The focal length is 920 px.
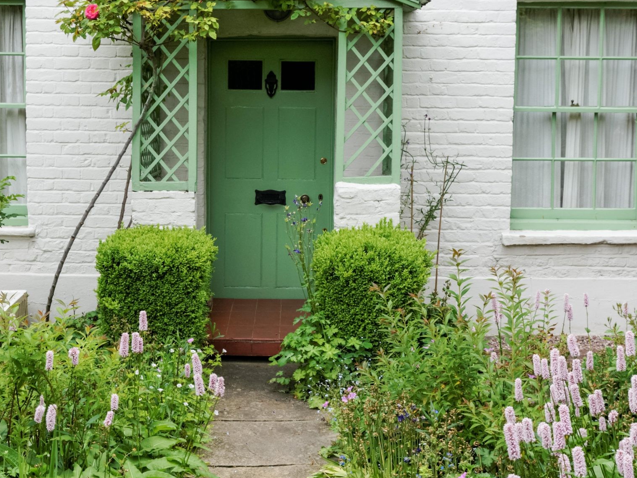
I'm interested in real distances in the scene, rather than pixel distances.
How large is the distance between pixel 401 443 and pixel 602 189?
440 centimetres

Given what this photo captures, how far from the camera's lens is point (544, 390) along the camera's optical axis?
3767 mm

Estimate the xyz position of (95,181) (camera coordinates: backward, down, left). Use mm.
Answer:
(-7394, -463, 1800)

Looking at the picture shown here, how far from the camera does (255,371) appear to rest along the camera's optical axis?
6.46 meters

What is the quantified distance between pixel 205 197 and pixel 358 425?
3.64 m

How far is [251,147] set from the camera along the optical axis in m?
7.77

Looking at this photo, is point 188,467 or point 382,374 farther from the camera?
point 382,374

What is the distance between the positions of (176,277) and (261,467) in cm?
183

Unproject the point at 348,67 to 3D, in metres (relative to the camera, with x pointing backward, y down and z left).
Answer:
(-7.53, -1.39, -0.24)

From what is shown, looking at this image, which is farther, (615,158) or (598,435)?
(615,158)

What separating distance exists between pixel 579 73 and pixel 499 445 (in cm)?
477

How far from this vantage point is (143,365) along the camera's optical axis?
15.5ft

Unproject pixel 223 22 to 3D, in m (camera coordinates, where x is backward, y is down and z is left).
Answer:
(-7.52, -1.76, 0.78)

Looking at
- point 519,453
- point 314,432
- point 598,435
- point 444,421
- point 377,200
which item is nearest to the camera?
point 519,453

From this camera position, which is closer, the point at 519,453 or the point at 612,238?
the point at 519,453

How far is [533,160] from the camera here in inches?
304

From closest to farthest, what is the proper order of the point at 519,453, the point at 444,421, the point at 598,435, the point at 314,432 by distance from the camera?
the point at 519,453 < the point at 598,435 < the point at 444,421 < the point at 314,432

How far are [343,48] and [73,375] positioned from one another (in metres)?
3.72

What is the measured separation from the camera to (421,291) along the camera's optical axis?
6143mm

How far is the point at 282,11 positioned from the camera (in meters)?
6.78

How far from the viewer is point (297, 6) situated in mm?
6694

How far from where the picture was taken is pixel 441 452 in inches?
165

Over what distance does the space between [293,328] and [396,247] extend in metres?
1.31
